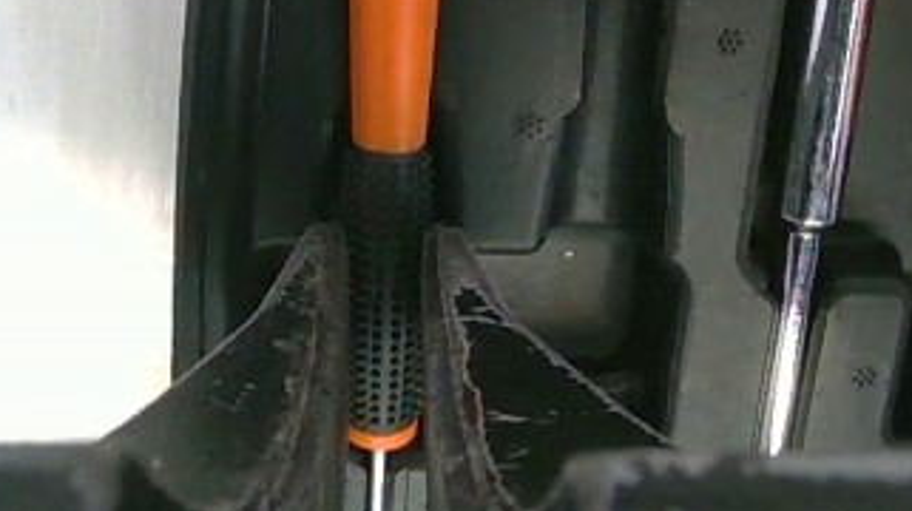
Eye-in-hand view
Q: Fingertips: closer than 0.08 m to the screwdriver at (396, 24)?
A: Yes
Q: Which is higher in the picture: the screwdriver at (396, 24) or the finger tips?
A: The screwdriver at (396, 24)
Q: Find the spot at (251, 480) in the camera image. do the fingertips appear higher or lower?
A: Higher
